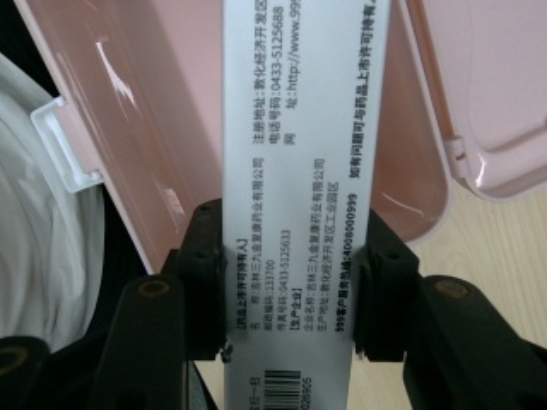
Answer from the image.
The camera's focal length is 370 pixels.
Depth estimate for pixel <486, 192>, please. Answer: Roughly 20.4 cm
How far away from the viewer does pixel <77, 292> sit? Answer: Roughly 33.7 cm
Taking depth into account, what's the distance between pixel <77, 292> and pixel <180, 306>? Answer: Roughly 32.6 cm
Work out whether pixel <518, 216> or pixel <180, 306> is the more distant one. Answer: Pixel <518, 216>
